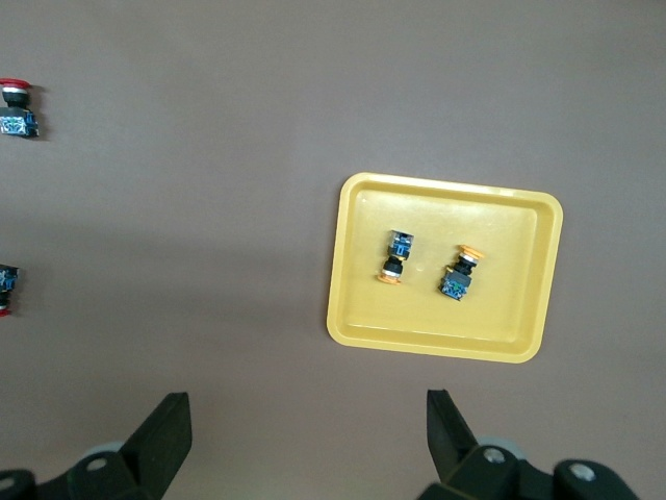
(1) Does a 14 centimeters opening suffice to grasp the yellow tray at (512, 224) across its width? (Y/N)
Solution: N
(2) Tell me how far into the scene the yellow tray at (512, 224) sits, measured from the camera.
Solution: Around 62.5 centimeters
